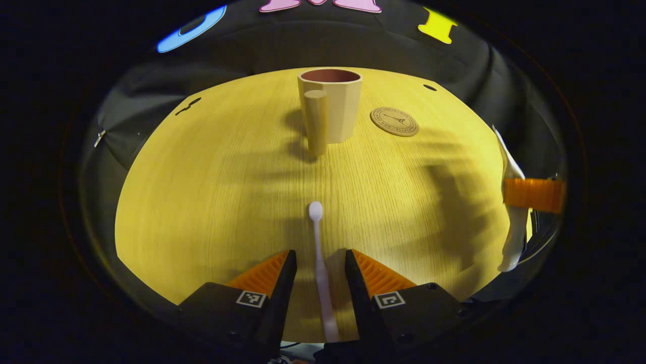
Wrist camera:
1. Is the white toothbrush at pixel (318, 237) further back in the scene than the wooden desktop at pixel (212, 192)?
nope
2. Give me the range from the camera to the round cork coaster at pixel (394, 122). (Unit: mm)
around 246 millimeters
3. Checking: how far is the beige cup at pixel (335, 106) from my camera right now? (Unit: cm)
around 16 centimeters
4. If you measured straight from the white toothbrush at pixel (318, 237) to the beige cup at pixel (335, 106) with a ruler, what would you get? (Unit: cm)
around 16 centimeters
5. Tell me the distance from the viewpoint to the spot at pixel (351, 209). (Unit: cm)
around 17 centimeters
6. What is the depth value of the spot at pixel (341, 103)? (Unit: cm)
around 15 centimeters
